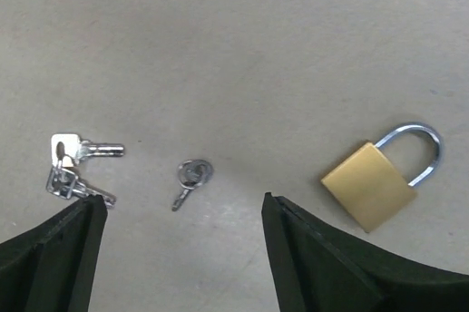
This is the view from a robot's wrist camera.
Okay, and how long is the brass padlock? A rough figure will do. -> 6cm.
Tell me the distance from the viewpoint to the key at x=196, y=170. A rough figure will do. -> 21cm.
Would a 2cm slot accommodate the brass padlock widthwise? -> No.
